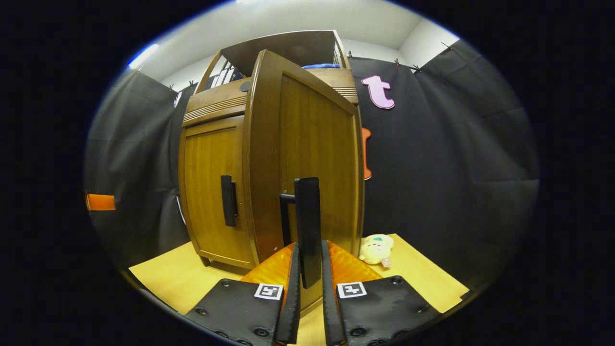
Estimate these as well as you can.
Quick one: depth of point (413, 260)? It's roughly 47.2 centimeters from the lens.
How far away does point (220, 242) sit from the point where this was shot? Looks like 39.5 centimeters.
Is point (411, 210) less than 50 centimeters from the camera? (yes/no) No
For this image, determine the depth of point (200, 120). 36.5 centimeters, roughly.
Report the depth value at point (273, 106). 16.0 centimeters, roughly.
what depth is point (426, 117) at It's roughly 75.7 centimeters from the lens.
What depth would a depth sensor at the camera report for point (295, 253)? 11.6 centimeters.
